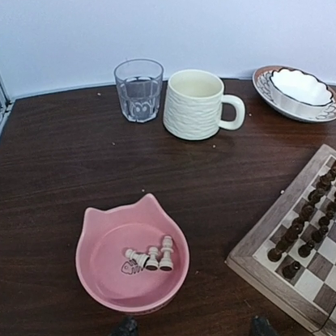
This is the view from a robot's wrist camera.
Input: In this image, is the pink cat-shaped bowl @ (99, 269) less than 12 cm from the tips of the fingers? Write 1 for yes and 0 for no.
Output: 0
